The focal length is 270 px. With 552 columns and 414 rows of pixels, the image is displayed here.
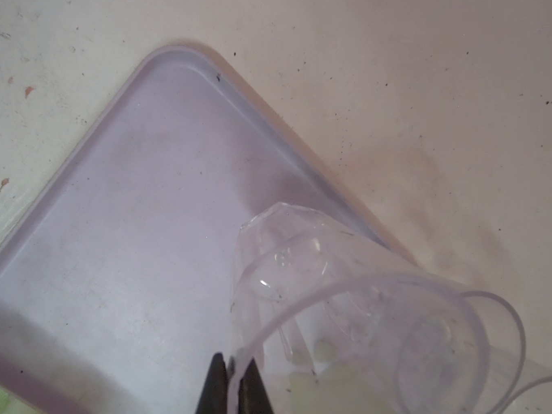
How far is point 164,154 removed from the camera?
0.190 m

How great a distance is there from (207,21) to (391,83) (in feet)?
0.499

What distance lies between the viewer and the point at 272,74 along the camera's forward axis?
0.691 ft

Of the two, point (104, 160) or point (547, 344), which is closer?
point (104, 160)

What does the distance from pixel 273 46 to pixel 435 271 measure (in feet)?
0.772

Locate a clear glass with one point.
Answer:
(318, 298)

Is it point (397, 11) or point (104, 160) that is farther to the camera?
point (397, 11)

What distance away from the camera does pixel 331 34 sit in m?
0.222

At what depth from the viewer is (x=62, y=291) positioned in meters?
0.179

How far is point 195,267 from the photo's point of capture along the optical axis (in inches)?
8.18

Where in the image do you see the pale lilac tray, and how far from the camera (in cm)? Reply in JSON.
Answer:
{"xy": [129, 243], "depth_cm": 19.0}

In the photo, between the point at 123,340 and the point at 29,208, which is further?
the point at 123,340

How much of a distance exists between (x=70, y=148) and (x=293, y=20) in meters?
0.186

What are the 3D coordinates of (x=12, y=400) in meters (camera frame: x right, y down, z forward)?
(-0.208, 0.145, 0.180)

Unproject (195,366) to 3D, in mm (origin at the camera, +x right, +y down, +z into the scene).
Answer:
(-68, 126, 218)

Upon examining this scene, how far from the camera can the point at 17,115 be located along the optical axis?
15.9 cm

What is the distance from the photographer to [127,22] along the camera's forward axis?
175 millimetres

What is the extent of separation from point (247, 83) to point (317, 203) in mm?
104

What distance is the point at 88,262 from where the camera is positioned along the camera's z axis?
0.597ft
